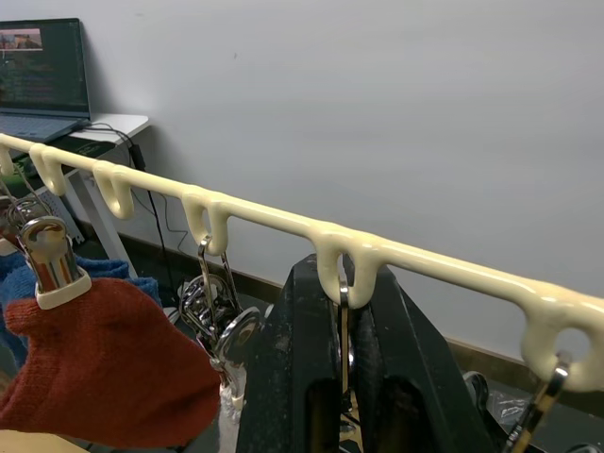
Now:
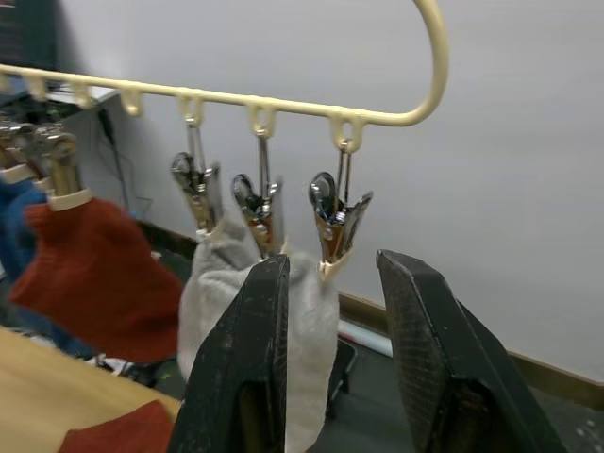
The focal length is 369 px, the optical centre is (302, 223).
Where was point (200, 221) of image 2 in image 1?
moved
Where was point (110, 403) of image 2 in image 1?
out of view
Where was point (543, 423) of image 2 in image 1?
on the gripper
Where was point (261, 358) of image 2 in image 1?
on the gripper
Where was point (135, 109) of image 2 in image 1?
moved
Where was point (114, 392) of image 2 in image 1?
out of view
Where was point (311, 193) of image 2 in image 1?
moved
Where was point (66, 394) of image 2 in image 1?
out of view
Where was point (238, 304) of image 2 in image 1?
on the gripper
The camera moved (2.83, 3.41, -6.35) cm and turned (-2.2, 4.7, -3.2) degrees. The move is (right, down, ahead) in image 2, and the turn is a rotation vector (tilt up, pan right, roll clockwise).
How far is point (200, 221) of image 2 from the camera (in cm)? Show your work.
Same point in image 1: it moved, so can't triangulate
Estimated depth ≈ 20.9 cm
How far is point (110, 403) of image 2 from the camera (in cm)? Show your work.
Same point in image 1: out of view, so can't triangulate
Estimated depth ≈ 35.0 cm
